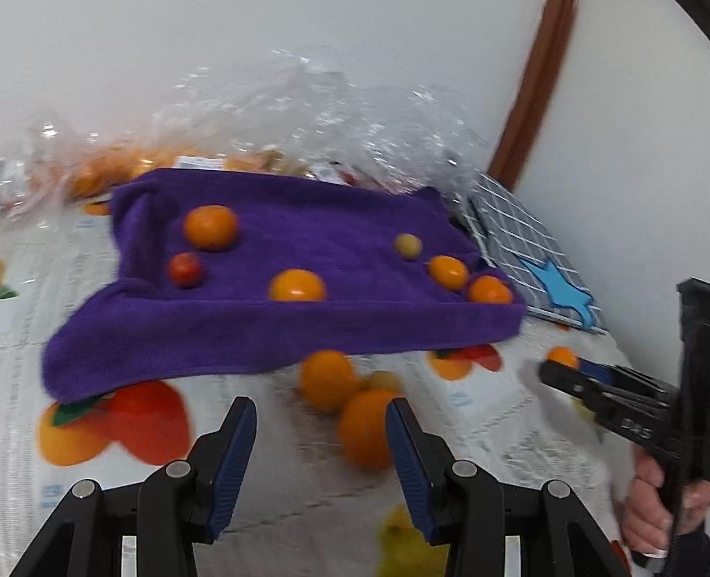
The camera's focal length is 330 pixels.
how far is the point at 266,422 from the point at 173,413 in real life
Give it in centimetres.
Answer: ~4.7 cm
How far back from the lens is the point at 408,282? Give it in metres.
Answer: Estimated at 0.302 m.
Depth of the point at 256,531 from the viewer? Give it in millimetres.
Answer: It's about 106 mm away.
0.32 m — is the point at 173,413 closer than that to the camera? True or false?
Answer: True.
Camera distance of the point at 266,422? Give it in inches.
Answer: 6.0 in from the camera.
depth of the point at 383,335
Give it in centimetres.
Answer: Maybe 21.0 cm.
